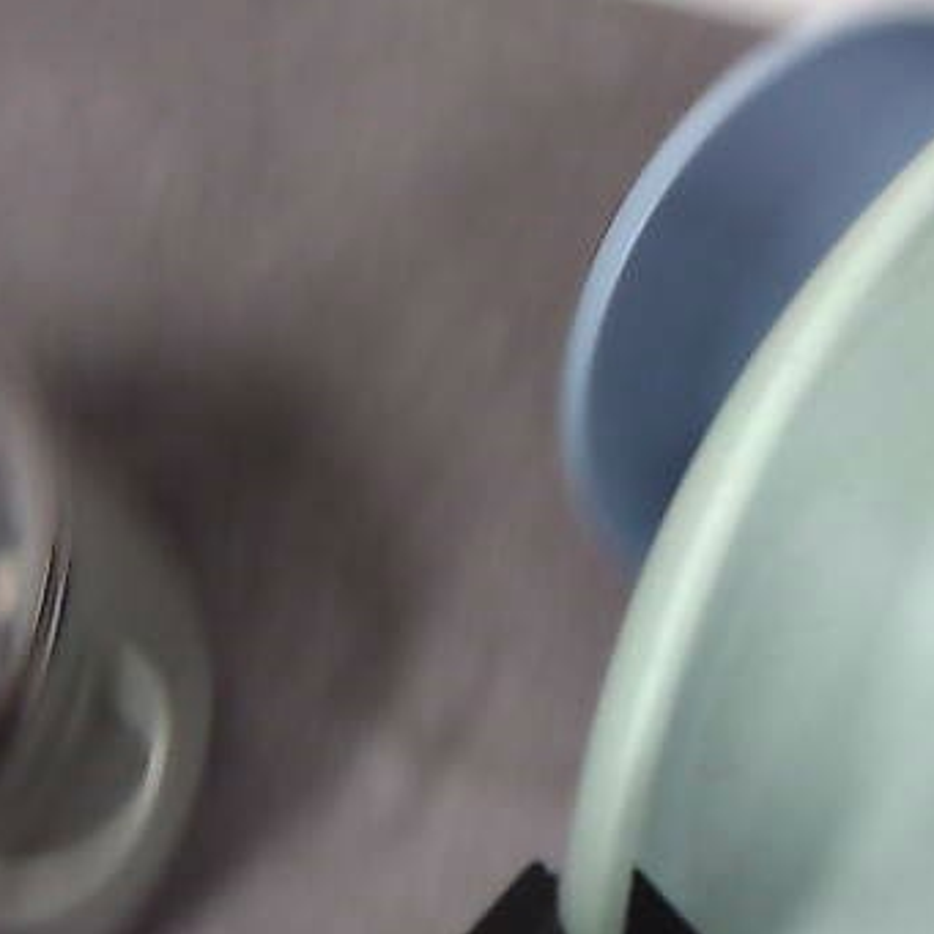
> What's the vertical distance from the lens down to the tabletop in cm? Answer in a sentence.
The camera is at 42.2 cm.
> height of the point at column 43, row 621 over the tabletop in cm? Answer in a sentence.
Its height is 13.7 cm.
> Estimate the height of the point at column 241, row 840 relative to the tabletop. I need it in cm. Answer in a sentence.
Its height is 0.0 cm.
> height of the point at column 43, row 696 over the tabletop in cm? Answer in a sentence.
Its height is 13.2 cm.
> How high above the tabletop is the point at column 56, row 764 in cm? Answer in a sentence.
Its height is 11.8 cm.
